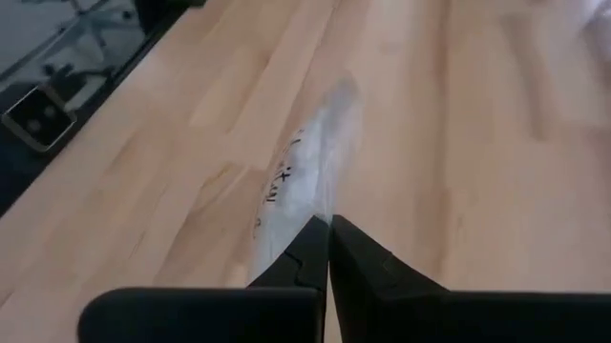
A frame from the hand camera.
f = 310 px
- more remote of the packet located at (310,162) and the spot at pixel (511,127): The spot at pixel (511,127).
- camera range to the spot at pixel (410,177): 24.1 cm.
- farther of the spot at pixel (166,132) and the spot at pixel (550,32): The spot at pixel (550,32).
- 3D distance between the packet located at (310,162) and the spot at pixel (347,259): 5.3 cm.
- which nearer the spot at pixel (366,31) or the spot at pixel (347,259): The spot at pixel (347,259).
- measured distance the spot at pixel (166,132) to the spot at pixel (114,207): 8.0 cm.
